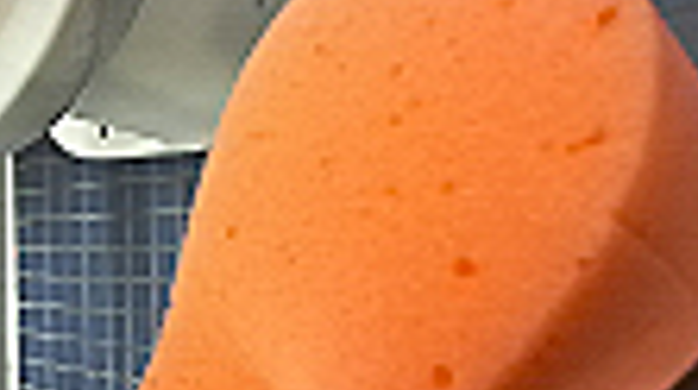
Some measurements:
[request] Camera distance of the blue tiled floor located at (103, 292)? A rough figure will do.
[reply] 83 cm.
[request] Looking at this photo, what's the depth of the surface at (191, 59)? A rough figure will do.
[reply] 58 cm.
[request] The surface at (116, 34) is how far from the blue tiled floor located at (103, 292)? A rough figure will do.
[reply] 50 cm.
